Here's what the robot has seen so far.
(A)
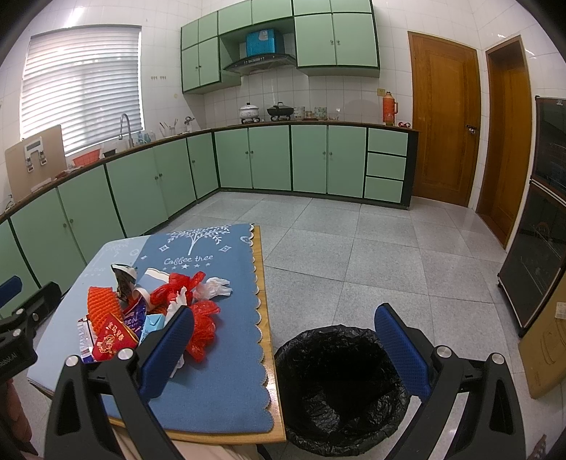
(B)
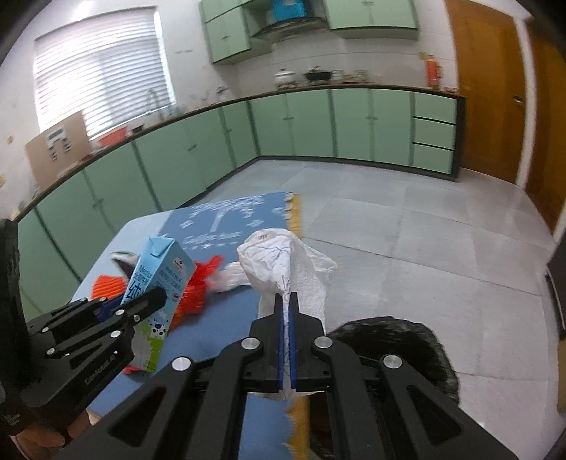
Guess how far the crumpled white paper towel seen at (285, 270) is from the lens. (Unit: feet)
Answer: 0.4 ft
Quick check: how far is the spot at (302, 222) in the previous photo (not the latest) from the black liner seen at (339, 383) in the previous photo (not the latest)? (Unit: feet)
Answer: 4.4 ft
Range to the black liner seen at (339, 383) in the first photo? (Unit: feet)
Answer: 1.8 ft
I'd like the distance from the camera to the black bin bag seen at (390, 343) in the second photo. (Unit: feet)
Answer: 1.4 ft
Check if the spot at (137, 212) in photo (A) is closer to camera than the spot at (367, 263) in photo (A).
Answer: No
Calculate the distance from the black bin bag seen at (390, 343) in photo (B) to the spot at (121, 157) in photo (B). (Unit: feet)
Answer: 5.8 ft
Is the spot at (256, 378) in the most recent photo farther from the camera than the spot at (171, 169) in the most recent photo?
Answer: No
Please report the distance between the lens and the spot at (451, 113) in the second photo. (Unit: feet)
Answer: 3.9 ft
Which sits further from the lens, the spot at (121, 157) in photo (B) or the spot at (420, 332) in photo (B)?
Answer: The spot at (121, 157) in photo (B)
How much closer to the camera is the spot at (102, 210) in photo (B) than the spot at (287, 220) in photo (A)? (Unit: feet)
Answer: 2.2 ft
